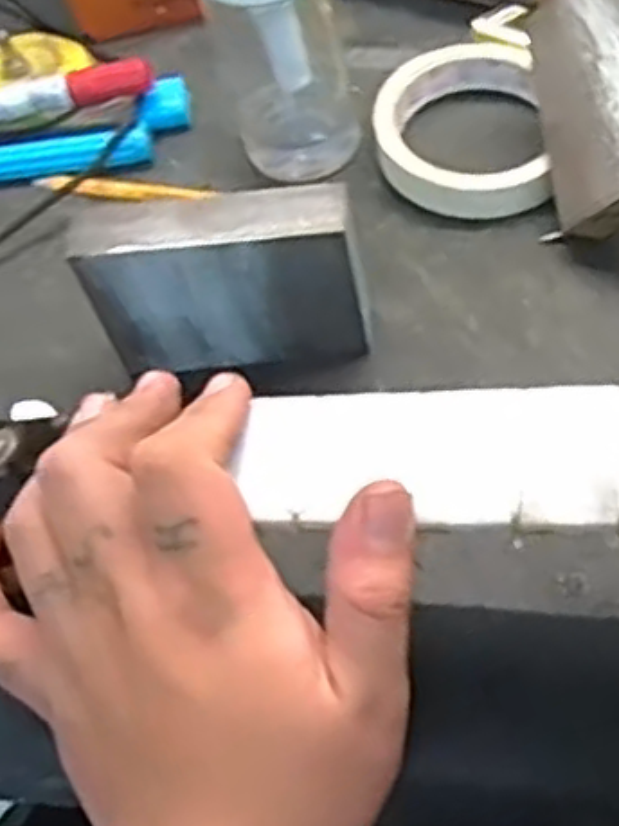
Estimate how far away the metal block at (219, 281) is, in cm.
40.2
